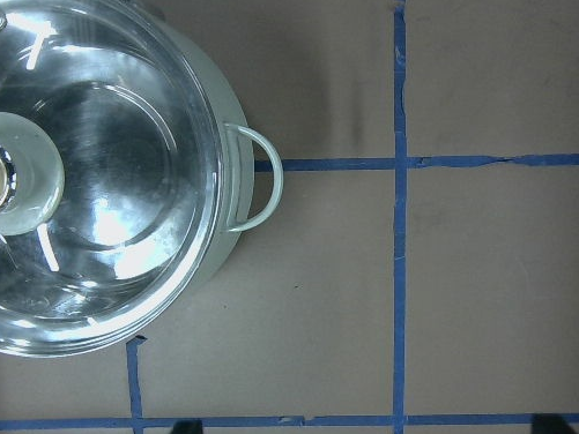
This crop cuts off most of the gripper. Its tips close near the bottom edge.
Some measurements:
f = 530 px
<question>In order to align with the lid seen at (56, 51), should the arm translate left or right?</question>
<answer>left</answer>
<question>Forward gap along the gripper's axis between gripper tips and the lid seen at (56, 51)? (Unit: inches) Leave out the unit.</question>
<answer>9</answer>
